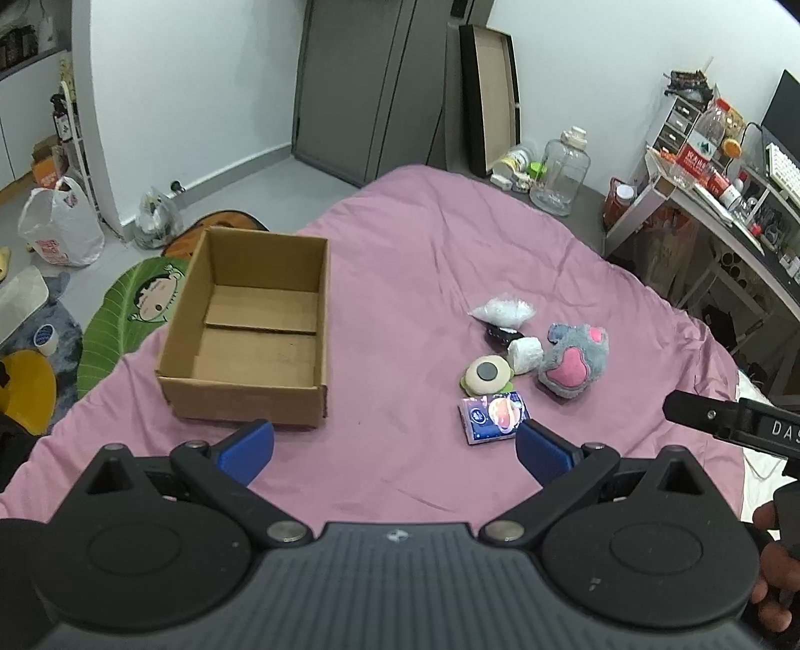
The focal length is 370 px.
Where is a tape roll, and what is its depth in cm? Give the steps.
Location: (487, 375)
Endpoints: (483, 356), (492, 393)
Span in the image = √((492 − 483)² + (393 − 356)²) = 38 px
True span ≈ 4.4 cm
Distance = focal length × true span ÷ span in the image = 370 × 4.4 ÷ 38 = 42.8 cm
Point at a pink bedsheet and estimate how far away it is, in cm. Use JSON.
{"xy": [423, 244], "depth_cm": 57.5}
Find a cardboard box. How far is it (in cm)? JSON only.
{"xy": [245, 348], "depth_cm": 39.8}
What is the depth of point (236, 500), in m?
0.067
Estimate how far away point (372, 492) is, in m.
0.332
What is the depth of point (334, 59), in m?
1.176
